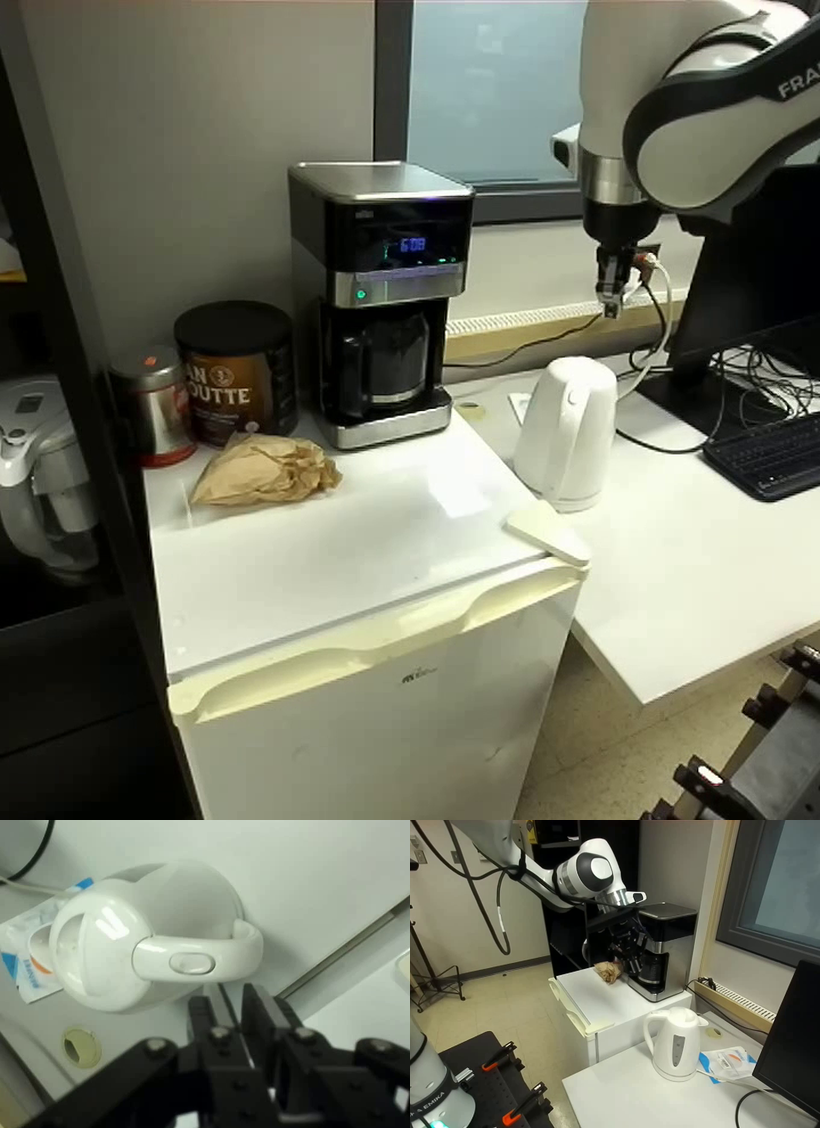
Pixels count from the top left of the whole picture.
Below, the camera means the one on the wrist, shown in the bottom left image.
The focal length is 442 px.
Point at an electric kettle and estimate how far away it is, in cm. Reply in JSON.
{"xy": [144, 921], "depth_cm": 37.8}
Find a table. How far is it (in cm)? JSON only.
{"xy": [340, 829], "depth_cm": 50.8}
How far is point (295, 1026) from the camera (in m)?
0.14
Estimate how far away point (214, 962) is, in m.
0.38
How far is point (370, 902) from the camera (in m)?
0.52
